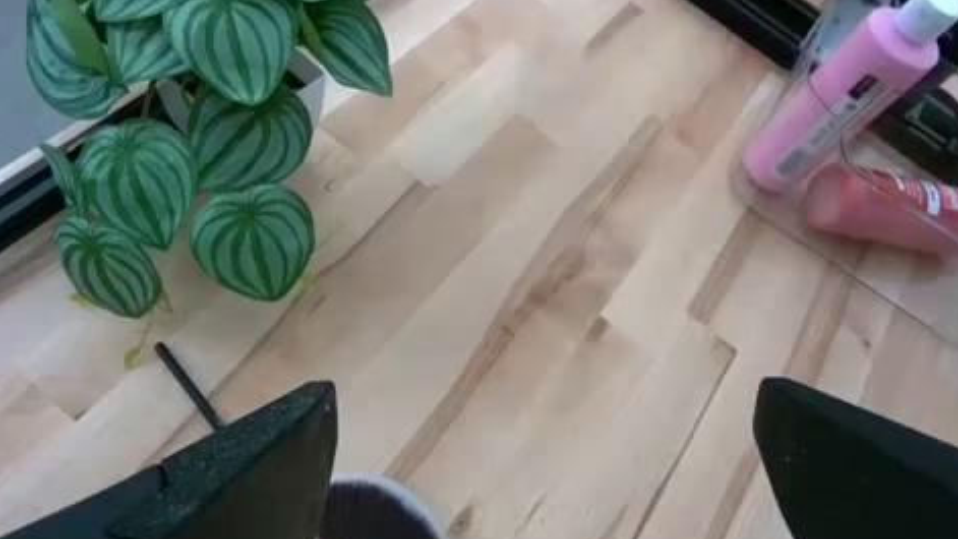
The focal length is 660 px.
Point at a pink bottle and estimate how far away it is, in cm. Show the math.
Pixel: (885, 57)
Edges: (825, 58), (880, 113)
Span in the image = √((880 − 825)² + (113 − 58)²) = 78 px
Real span ≈ 4.8 cm
Depth = focal length × real span ÷ span in the image = 660 × 4.8 ÷ 78 = 40.6 cm
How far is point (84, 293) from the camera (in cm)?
31.6
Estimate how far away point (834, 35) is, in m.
0.517
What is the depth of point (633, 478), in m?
0.374
